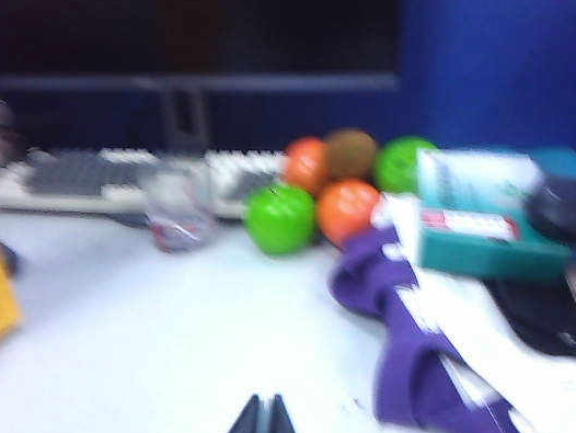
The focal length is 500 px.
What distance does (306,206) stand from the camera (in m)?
0.541

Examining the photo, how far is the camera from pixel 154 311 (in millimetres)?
472

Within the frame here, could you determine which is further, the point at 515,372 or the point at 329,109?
the point at 329,109

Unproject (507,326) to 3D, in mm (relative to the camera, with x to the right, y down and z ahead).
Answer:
(162, 81, 363)

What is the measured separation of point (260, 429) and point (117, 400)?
0.313 metres

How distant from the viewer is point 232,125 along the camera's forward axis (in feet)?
2.520

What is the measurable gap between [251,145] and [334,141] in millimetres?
251

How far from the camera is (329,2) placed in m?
0.547

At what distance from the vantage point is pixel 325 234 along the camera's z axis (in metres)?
0.551

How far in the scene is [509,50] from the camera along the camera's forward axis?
25.05 inches

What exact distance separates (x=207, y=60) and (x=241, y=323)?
328 millimetres

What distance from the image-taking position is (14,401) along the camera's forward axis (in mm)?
378

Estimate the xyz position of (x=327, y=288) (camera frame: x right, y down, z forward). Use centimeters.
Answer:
(4.0, 7.2, 49.2)

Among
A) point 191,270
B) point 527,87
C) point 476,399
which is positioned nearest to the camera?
point 476,399

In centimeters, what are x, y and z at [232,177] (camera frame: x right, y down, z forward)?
(-7.4, -5.3, 67.2)

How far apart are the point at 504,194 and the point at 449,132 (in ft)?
0.992

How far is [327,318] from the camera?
44.7 cm

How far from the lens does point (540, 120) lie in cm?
66.5

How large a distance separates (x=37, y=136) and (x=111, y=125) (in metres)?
0.113

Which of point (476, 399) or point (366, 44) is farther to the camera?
point (366, 44)

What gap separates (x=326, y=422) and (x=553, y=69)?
0.546m

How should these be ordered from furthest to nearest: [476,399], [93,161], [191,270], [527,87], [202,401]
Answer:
[93,161]
[527,87]
[191,270]
[202,401]
[476,399]

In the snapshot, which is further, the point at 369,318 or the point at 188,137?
the point at 188,137
